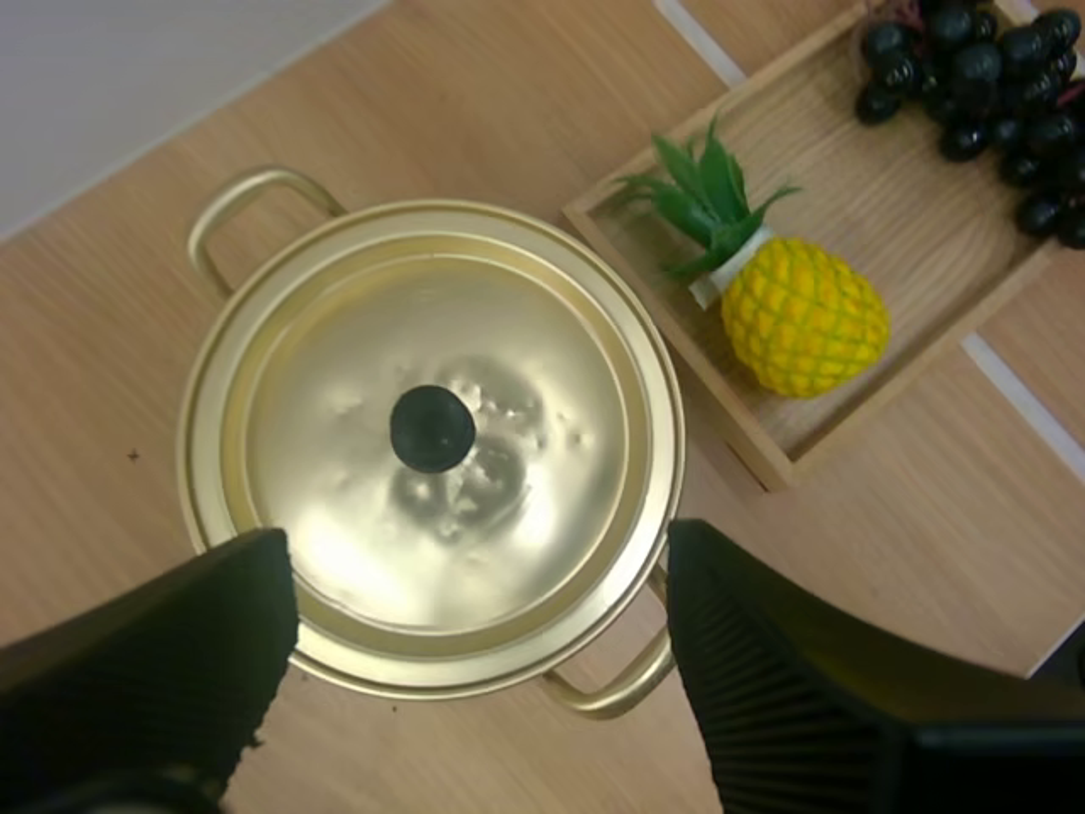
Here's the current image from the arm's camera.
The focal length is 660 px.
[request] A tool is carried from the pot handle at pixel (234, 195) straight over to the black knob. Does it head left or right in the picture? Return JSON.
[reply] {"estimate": "right"}
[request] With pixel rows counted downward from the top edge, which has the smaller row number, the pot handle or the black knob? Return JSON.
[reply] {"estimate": "the pot handle"}
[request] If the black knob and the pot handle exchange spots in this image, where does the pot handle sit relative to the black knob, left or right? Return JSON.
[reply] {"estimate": "right"}
